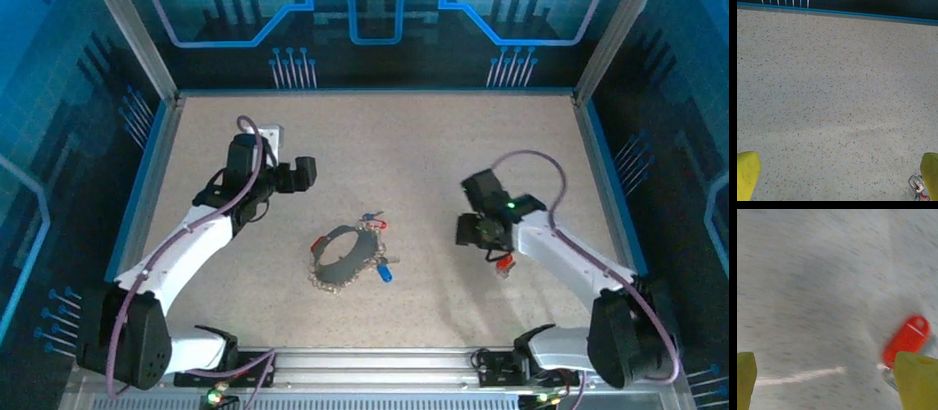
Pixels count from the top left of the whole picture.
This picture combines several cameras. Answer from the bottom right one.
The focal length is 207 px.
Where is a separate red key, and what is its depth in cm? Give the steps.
Location: (908, 339)
Edges: (886, 366), (925, 319)
Apparent size = √((925 − 886)² + (366 − 319)²) = 61 px
Real size ≈ 4.9 cm
Distance from the camera = focal length × real size ÷ apparent size = 207 × 4.9 ÷ 61 = 16.6 cm
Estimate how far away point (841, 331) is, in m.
0.166
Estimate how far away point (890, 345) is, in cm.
16.6
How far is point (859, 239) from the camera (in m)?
0.159
